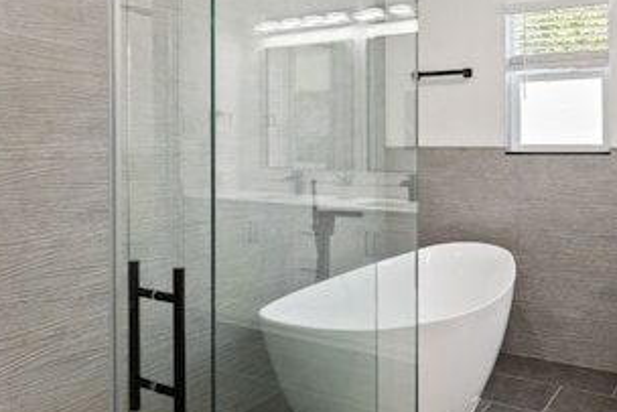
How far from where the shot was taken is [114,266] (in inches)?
46.3

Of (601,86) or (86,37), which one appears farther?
(601,86)

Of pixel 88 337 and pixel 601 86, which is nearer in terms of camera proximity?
pixel 88 337

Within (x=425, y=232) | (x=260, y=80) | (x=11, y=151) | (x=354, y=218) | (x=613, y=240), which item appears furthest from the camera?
(x=425, y=232)

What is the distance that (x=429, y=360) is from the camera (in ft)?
8.38

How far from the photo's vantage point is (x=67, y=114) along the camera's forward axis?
8.12ft

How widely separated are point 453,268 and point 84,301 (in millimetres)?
2075

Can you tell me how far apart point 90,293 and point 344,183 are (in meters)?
1.35

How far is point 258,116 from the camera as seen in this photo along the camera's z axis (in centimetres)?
132

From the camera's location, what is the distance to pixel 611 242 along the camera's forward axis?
11.8ft

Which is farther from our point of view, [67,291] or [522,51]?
[522,51]

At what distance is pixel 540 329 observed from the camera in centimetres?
388

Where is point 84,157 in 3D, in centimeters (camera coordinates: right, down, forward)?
(-84, -19, 254)

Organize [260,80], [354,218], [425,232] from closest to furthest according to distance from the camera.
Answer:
1. [260,80]
2. [354,218]
3. [425,232]

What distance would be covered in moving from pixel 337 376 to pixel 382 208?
489 mm

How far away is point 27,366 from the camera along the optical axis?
7.92ft

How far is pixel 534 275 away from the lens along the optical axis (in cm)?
387

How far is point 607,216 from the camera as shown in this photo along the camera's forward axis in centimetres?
359

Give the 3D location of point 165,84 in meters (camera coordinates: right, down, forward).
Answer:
(-0.25, -0.22, 1.16)

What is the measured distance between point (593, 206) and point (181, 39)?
3.11 meters

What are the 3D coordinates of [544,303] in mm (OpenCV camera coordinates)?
(1426, 579, 3843)

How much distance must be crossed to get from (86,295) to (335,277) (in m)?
1.30

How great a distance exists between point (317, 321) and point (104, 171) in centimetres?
144
